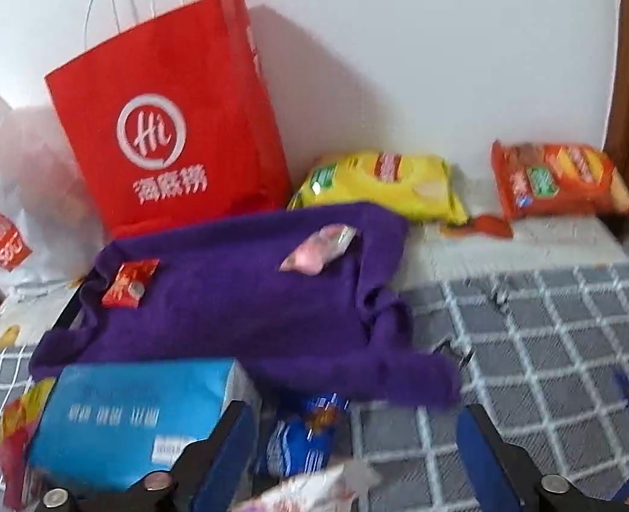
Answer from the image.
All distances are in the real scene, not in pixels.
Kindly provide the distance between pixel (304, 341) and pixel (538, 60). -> The direct distance between pixel (304, 341) and pixel (538, 60) works out to 0.433 metres.
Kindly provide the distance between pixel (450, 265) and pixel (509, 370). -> The direct distance between pixel (450, 265) and pixel (509, 370) works out to 0.125 metres.
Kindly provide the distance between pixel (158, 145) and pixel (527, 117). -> The direct distance between pixel (158, 145) and pixel (527, 117) works out to 0.446 metres.
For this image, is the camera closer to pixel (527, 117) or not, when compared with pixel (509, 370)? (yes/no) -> no
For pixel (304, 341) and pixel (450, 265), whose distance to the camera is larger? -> In terms of distance to the camera, between pixel (304, 341) and pixel (450, 265) the larger belongs to pixel (450, 265).
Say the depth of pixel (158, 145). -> The camera sees pixel (158, 145) at a depth of 0.361 metres.
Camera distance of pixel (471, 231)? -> The distance from the camera to pixel (471, 231) comes out to 0.370 metres.
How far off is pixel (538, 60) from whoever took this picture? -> The distance from the camera to pixel (538, 60) comes out to 0.360 metres.
